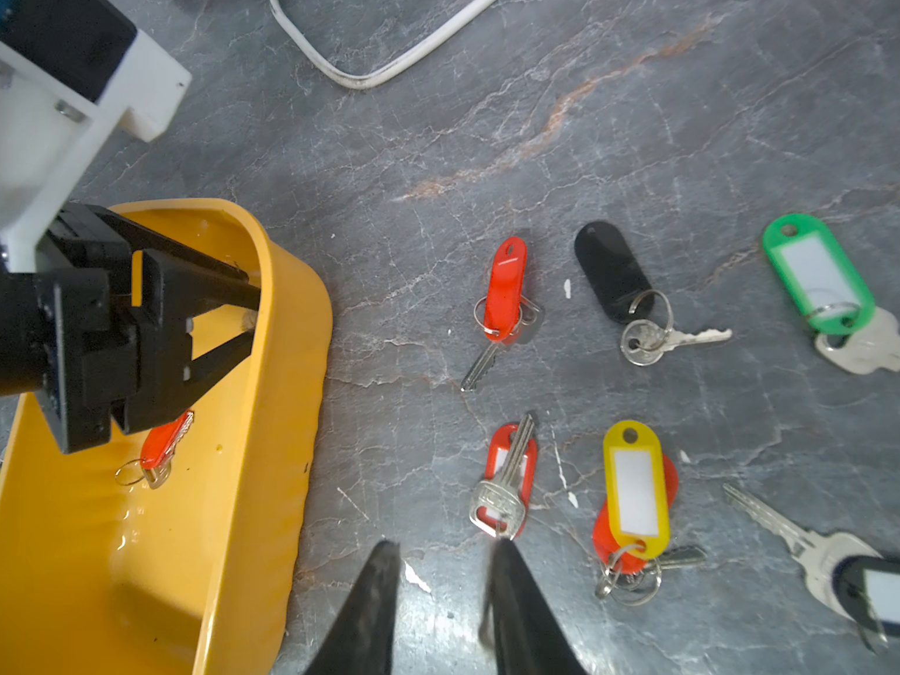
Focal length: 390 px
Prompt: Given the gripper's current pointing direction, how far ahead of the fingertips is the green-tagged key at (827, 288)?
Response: I'd say 7.9 centimeters.

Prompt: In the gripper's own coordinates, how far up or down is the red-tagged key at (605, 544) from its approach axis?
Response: The TCP, moving up or down in the end effector's frame to center on the red-tagged key at (605, 544), needs to go 6.1 centimeters down.

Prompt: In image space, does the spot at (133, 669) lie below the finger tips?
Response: Yes.

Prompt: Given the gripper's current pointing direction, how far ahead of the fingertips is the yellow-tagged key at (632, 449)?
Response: I'd say 6.3 centimeters.

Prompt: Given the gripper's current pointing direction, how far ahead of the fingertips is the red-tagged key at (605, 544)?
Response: I'd say 4.6 centimeters.

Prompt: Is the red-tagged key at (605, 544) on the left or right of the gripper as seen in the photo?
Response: Right, as far as I can tell.

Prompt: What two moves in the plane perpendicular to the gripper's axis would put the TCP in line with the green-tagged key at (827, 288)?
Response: It's 14.7 centimeters right and 3.2 centimeters up in the gripper's frame.

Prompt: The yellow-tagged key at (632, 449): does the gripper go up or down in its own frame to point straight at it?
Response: It's down.

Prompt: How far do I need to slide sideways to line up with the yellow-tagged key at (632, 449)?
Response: About 7.8 centimeters right, I think.

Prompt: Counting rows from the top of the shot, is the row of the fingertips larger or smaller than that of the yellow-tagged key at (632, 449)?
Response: The row number is larger for the fingertips.

